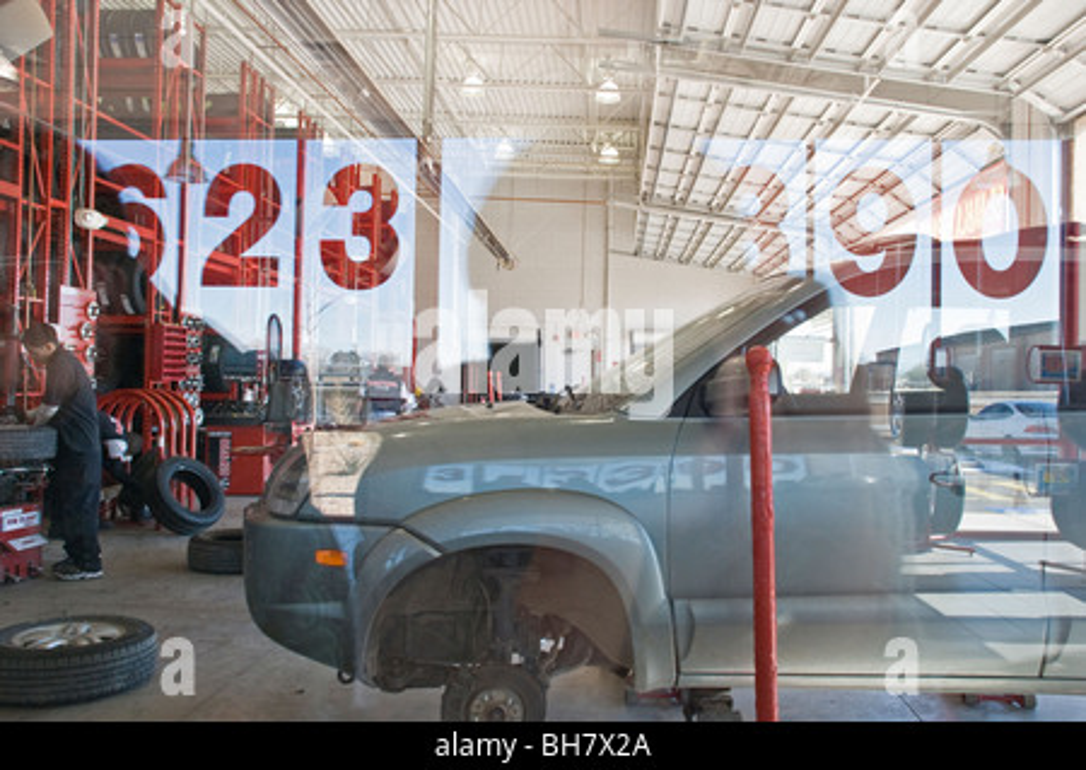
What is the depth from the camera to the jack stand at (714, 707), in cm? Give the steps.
Edges: (682, 711), (740, 712)
Actual span across the line of sight ≈ 17.7 cm
Apparent span = √((740 − 682)² + (712 − 711)²) = 58 px
Focal length ≈ 800 px
Distance from the camera = focal length × actual span / apparent span = 800 × 17.7 / 58 = 244.1 cm
